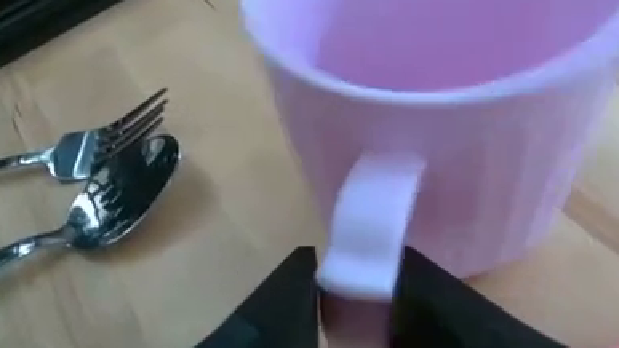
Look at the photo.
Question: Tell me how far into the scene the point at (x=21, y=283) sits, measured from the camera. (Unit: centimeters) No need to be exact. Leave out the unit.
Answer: 19

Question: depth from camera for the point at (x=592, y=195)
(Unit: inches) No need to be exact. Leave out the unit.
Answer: 7

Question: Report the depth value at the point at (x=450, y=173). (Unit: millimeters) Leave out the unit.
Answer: 105

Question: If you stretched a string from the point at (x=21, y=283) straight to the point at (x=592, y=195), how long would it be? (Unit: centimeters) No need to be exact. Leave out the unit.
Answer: 20

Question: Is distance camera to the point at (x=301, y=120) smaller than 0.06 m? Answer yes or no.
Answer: no

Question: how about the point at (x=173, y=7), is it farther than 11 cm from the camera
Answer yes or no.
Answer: yes

